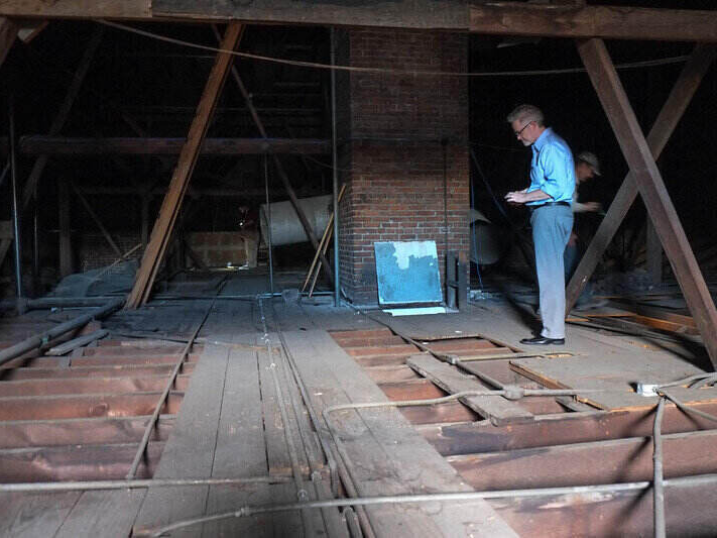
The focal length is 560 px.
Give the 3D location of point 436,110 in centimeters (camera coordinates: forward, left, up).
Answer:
(626, -86, 176)

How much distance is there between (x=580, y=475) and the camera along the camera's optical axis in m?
2.12

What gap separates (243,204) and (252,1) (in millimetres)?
10410

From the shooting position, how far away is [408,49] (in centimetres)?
613

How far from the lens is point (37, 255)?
790 centimetres

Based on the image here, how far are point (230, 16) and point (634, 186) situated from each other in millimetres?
2766

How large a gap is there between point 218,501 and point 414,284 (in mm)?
4488

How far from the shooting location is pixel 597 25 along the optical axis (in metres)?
3.19

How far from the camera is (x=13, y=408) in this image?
2.66 metres

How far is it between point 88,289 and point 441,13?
20.3 feet

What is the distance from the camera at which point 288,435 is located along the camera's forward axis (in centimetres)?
213

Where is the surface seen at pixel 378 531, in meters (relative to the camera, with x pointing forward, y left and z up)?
(1.46, -0.05, -0.68)

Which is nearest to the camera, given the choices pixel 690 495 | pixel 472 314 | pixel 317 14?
pixel 690 495

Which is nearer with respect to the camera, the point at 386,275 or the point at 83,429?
the point at 83,429

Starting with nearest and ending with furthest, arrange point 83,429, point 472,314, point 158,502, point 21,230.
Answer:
point 158,502 → point 83,429 → point 472,314 → point 21,230

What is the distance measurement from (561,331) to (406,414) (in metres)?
1.55

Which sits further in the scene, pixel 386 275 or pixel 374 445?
pixel 386 275

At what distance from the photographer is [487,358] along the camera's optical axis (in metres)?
3.27

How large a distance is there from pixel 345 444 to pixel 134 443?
82cm

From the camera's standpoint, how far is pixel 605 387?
270 centimetres

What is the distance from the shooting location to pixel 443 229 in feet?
20.7

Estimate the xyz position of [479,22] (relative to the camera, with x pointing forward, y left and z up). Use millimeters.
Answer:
(3141, -675, 1371)

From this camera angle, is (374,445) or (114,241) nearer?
(374,445)
